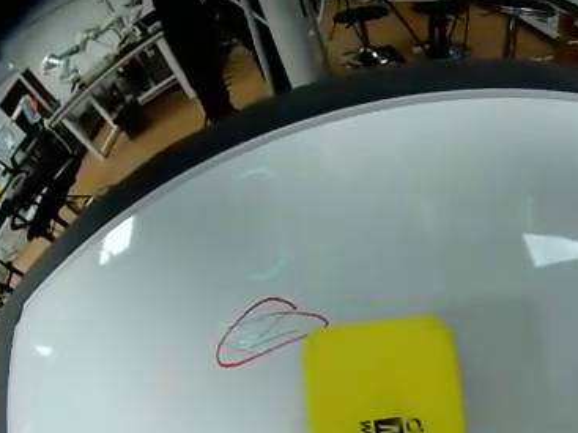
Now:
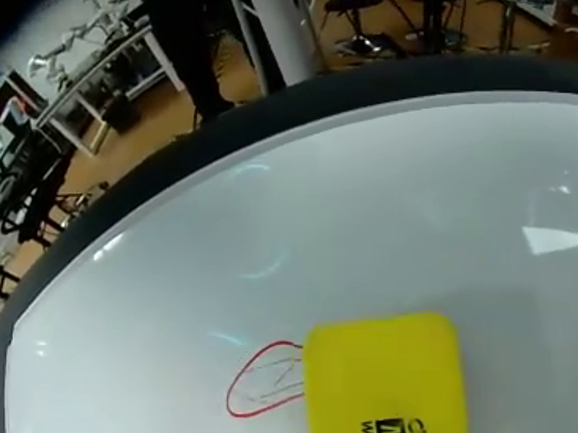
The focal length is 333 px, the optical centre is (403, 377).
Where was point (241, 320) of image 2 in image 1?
[237, 287]
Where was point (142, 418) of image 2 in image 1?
[137, 383]
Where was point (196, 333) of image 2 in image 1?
[194, 301]
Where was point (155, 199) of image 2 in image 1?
[163, 186]
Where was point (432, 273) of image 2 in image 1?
[415, 242]
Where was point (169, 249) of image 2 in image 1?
[174, 229]
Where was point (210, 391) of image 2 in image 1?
[203, 353]
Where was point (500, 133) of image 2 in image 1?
[484, 123]
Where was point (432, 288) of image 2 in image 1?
[414, 255]
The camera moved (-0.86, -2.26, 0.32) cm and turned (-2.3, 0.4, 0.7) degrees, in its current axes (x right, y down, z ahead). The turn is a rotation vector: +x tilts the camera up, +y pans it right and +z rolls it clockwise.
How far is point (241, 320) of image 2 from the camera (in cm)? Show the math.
Same point in image 1: (237, 287)
Lens distortion: too large to triangulate
Depth ≈ 13.9 cm
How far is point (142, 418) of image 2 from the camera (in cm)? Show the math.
Same point in image 1: (137, 383)
Lens distortion: too large to triangulate
Depth ≈ 13.6 cm
